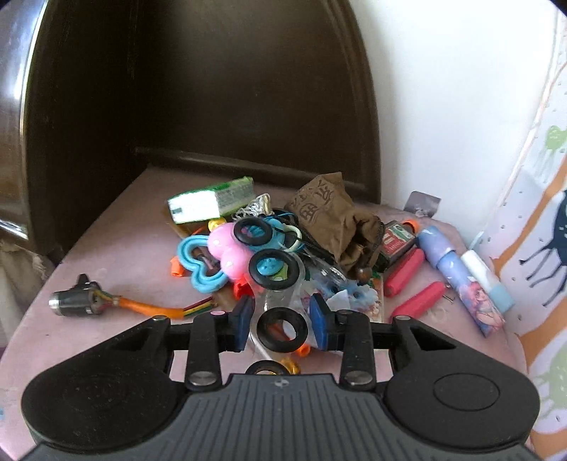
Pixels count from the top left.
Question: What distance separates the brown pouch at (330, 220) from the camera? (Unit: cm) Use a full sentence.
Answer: The z-distance from the camera to the brown pouch at (330, 220) is 20.0 cm.

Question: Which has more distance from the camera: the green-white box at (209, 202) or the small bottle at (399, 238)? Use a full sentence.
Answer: Between the small bottle at (399, 238) and the green-white box at (209, 202), the one lying at greater depth is the small bottle.

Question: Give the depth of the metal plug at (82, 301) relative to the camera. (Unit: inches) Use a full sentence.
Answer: The z-distance from the camera to the metal plug at (82, 301) is 5.7 in.

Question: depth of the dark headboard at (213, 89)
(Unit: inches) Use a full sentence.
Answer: From the viewpoint of this photo, the dark headboard at (213, 89) is 10.3 in away.

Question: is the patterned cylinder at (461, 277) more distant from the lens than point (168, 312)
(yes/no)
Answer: Yes

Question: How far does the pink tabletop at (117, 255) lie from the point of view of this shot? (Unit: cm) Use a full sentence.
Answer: From the viewpoint of this photo, the pink tabletop at (117, 255) is 20.7 cm away.

